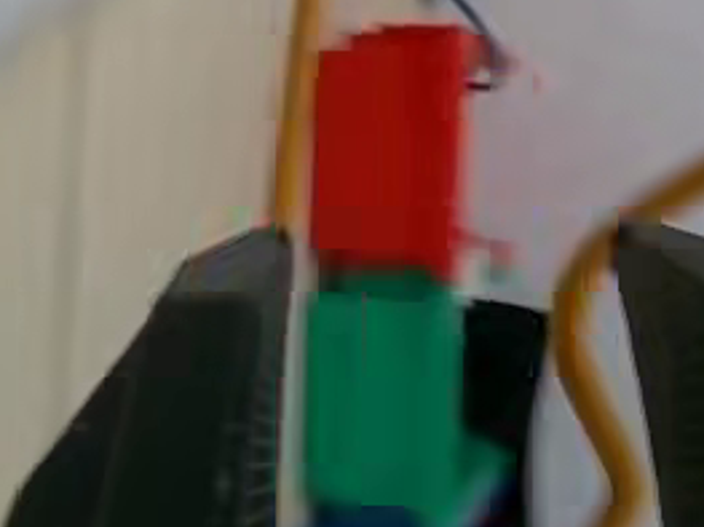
Do you think the spot at x=81, y=81 or the spot at x=434, y=330 is closer to the camera? Format: JSON
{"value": "spot at x=81, y=81"}
What's the length of the vector from the spot at x=451, y=177 to the spot at x=81, y=81? Measure in cm. Format: JSON
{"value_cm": 19.9}
The spot at x=643, y=295 is it farther from camera than the spot at x=405, y=509? Format: JSON
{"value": false}
Tell me the distance from the camera to the spot at x=282, y=49. Measure in cm. Format: JSON
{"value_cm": 53.3}
Camera distance of the spot at x=274, y=92? Measure in cm. Format: JSON
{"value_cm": 52.5}
Camera distance of the spot at x=451, y=177? Measure in cm. Format: JSON
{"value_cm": 48.2}
What distance separates the spot at x=282, y=49 from the spot at x=643, y=295? Measure in cm. Format: JSON
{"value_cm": 45.8}
